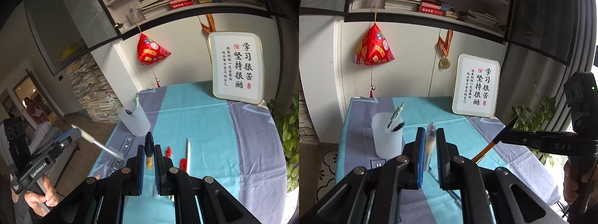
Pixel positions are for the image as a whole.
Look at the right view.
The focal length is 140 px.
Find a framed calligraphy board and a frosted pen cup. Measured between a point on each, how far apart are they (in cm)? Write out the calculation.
Framed calligraphy board: pixel (476, 86), depth ≈ 53.6 cm
Frosted pen cup: pixel (387, 138), depth ≈ 27.0 cm
Gap in the image plane ≈ 29.7 cm
Depth gap = 53.6 - 27.0 = 26.6 cm
Total distance = sqrt(gap in the image plane^2 + depth gap^2) = sqrt(29.7^2 + 26.6^2) = 39.9 cm
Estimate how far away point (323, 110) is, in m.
0.62
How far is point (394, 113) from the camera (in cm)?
30.4
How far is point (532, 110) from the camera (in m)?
0.72
